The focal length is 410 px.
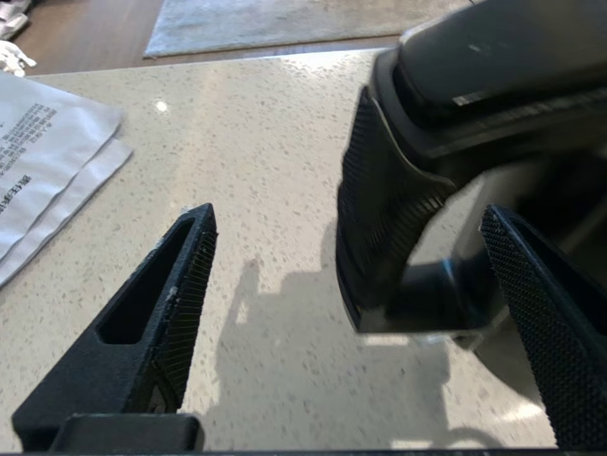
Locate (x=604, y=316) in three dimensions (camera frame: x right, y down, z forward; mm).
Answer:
(63, 18, 83)

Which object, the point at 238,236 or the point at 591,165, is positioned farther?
the point at 238,236

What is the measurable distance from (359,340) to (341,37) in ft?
5.533

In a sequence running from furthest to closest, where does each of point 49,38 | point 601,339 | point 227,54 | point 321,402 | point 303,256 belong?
point 49,38 > point 227,54 > point 303,256 > point 321,402 > point 601,339

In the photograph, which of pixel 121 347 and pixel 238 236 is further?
pixel 238 236

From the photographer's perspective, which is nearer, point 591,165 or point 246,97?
point 591,165

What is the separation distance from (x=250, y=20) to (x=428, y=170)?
2.021 m

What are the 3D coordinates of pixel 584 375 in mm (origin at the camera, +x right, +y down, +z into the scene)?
(54, 28, 76)

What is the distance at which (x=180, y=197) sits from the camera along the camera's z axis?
0.320m

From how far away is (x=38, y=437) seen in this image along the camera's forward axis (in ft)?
0.212

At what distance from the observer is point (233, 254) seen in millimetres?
289

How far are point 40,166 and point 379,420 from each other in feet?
1.105

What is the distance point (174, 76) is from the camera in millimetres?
393

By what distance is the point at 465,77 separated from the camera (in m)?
0.074

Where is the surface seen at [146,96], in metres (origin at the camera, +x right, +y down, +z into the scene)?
(-0.145, -0.122, 0.385)

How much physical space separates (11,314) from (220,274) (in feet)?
0.511

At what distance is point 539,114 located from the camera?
0.072 metres

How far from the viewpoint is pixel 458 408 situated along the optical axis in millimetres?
220

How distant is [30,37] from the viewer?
2119 millimetres

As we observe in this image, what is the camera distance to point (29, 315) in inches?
11.54

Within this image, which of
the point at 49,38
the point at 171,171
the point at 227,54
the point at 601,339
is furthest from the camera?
the point at 49,38

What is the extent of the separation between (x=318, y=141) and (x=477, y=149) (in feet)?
0.848
